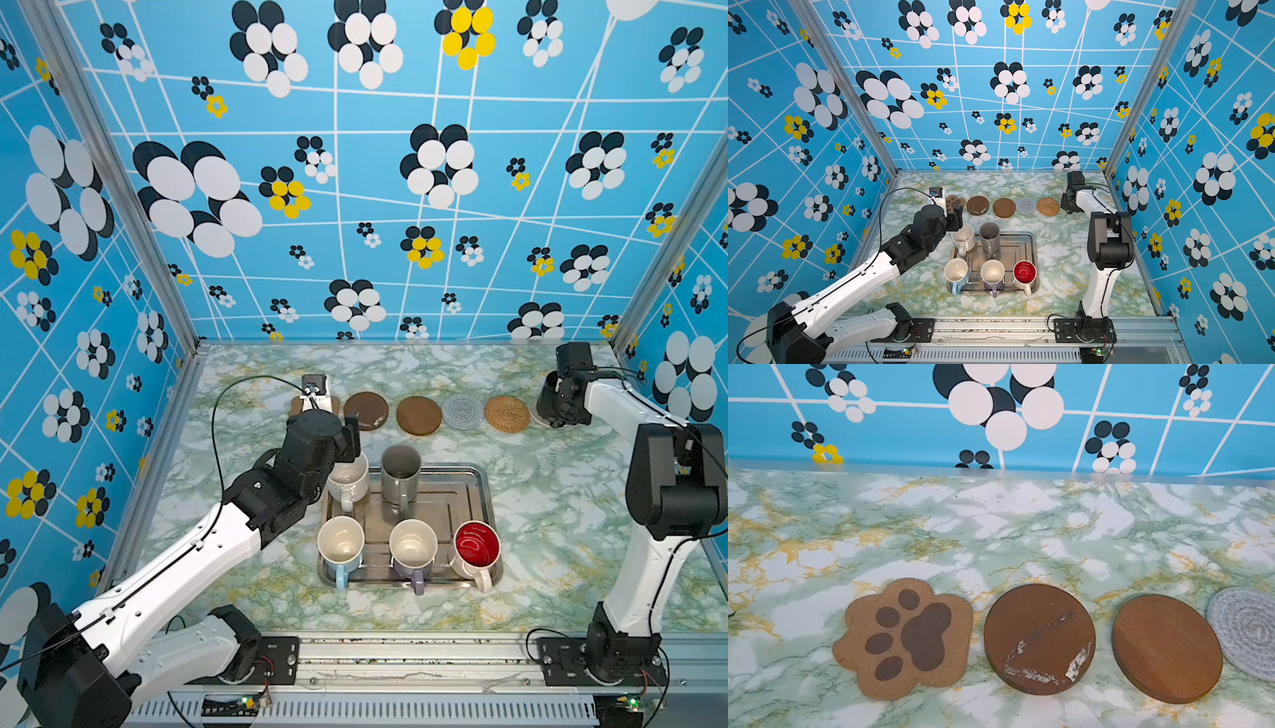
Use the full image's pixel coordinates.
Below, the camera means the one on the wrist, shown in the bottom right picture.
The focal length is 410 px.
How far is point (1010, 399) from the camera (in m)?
0.524
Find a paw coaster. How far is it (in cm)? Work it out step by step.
Location: (903, 638)
Edge pixels: (847, 631), (968, 650)
Apparent size = sqrt((968 - 847)^2 + (650 - 631)^2) = 122 px
True size: about 11.4 cm
Distance = focal length * true size / apparent size = 410 * 11.4 / 122 = 38.3 cm
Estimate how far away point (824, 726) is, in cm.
33.5
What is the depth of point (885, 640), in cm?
38.0
